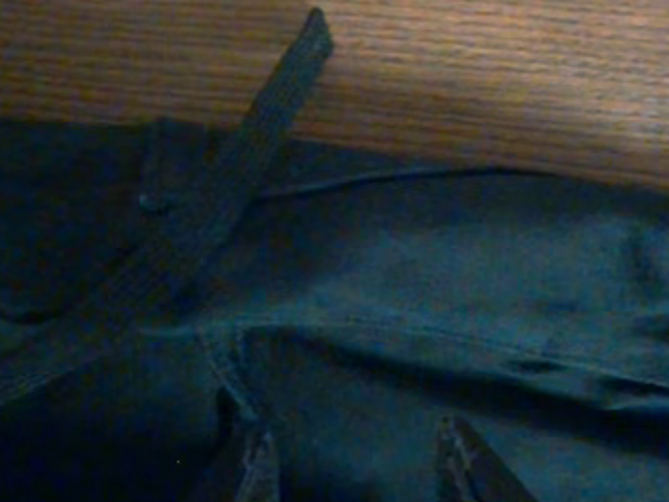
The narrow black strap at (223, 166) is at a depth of 12.2 cm.
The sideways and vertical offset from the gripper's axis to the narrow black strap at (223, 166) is 2.5 cm left and 2.9 cm up.
